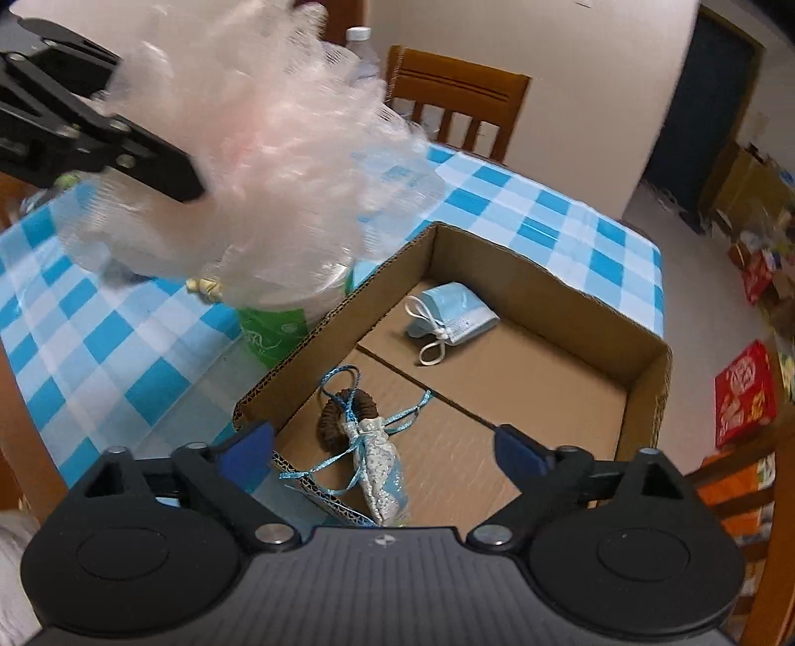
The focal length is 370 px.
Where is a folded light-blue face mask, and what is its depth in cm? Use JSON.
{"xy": [457, 313], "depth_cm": 29.1}
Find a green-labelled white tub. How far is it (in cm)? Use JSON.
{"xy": [278, 323], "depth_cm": 24.2}
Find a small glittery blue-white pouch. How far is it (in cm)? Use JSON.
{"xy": [377, 472], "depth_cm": 20.6}
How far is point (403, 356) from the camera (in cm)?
30.4
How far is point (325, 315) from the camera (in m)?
0.253
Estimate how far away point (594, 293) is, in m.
0.394
